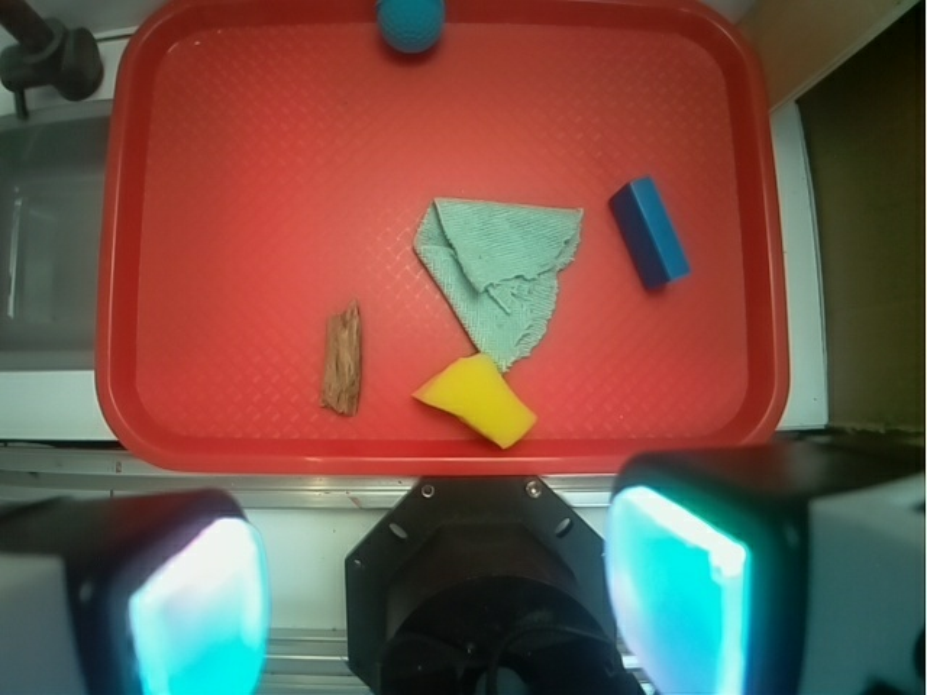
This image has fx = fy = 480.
distance camera the red tray
Reply in plain English.
The camera sees the red tray at a depth of 28.7 cm.
Would a 5 cm slot accommodate the wood chip widthwise? Write 1 for yes and 0 for no.
1
What's the end-to-end length of the wood chip? Reply in plain English.
At full length, the wood chip measures close to 6.3 cm.
What's the range from the camera to the yellow sponge? Reply in plain English.
The estimated depth of the yellow sponge from the camera is 25.3 cm.
